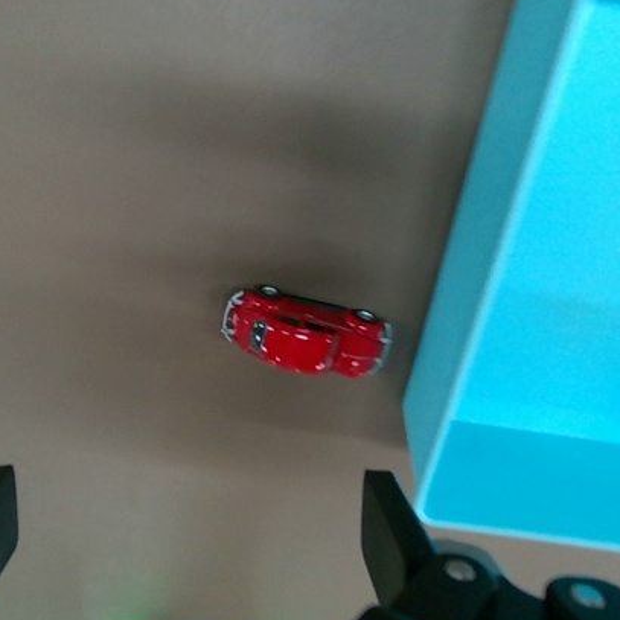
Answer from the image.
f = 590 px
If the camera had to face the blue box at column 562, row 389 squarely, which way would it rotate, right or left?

right

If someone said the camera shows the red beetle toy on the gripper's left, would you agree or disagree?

disagree

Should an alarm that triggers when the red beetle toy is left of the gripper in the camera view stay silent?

yes

